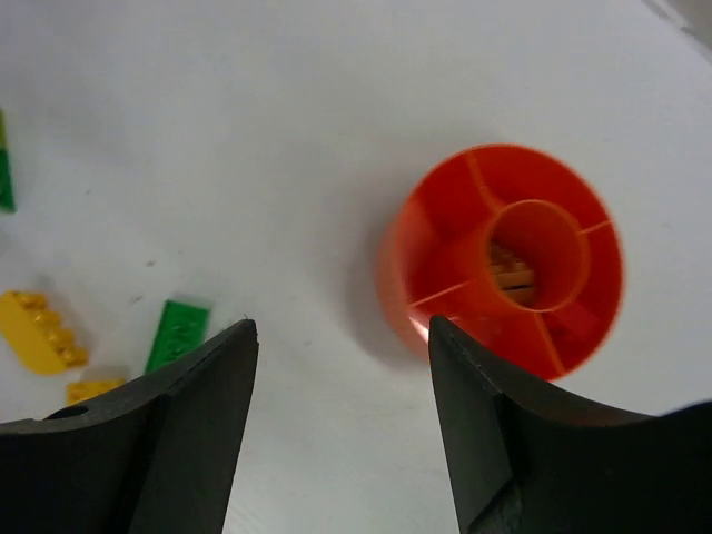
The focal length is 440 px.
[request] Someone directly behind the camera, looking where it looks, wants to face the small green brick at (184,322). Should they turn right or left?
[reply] left
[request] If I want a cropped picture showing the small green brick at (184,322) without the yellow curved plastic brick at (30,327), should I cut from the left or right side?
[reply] left
